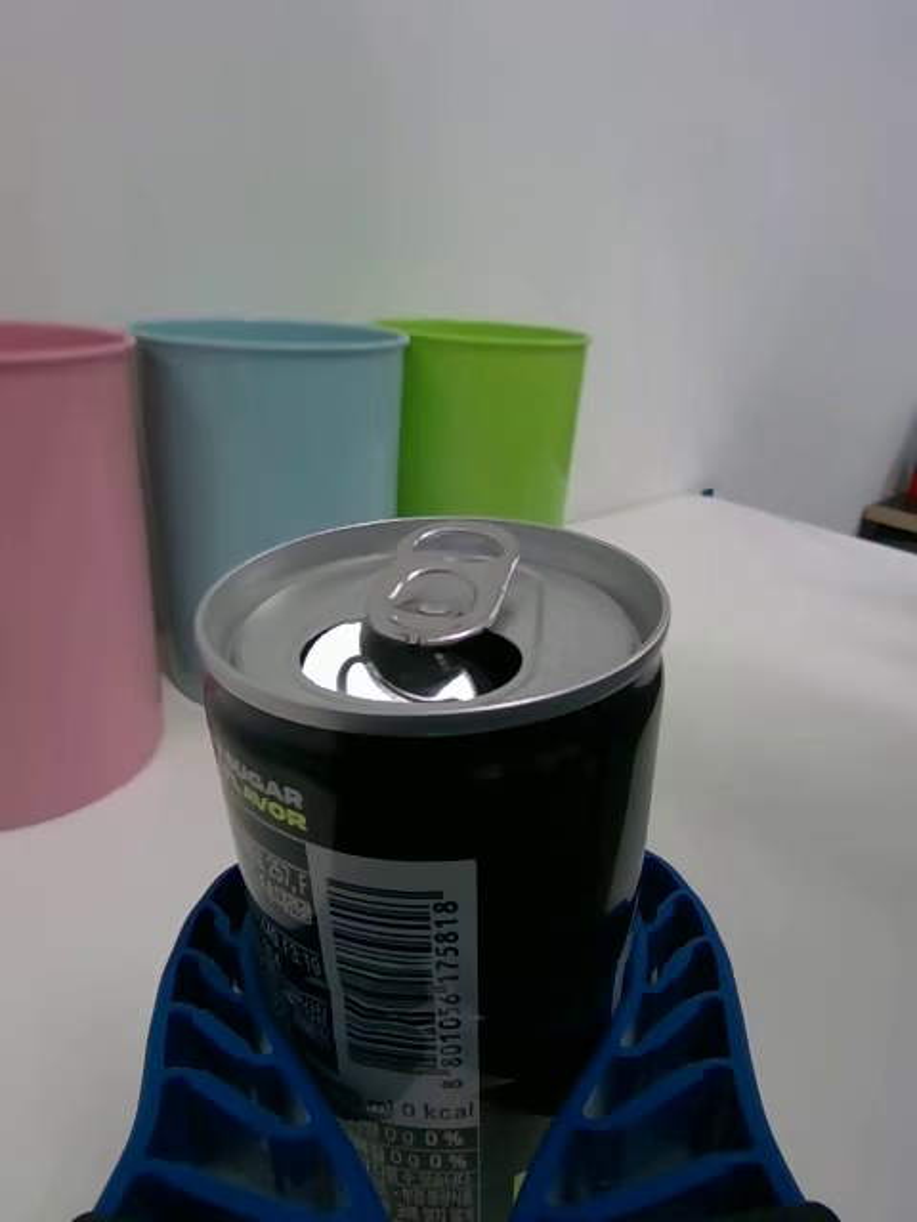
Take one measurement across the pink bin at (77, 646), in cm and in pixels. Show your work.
Actual span ≈ 25.6 cm
Edges: (80, 329), (80, 806)
Span in the image = 806 - 329 = 477 px
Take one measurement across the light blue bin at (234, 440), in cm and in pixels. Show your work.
Actual span ≈ 14.6 cm
Edges: (153, 511), (397, 491)
Span in the image = √((397 - 153)² + (511 - 491)²) = 245 px
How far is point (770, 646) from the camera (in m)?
0.600
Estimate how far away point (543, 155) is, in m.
0.641
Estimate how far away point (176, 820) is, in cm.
38.3
